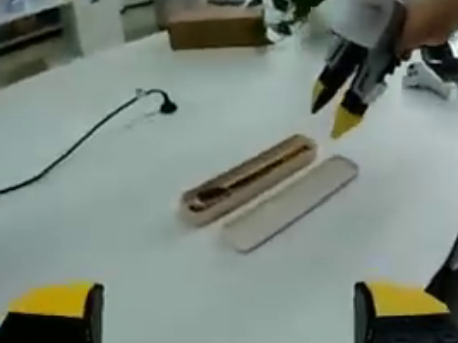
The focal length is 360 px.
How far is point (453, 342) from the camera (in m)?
0.066
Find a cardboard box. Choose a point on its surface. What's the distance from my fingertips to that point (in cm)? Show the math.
Where the fingertips would meet: pixel (235, 260), depth ~ 12.4 cm
Cardboard box: pixel (208, 26), depth ~ 108.8 cm
Forward = object depth - fingertip depth = 108.8 - 12.4 = 96.4 cm
Right of the fingertips ~ -10.1 cm
Down from the fingertips ~ -33.8 cm
Distance = sqrt(forward**2 + right**2 + down**2) = sqrt(96.4**2 + (-10.1)**2 + (-33.8)**2) = 102.7 cm
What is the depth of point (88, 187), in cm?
55.6
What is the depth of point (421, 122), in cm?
65.5
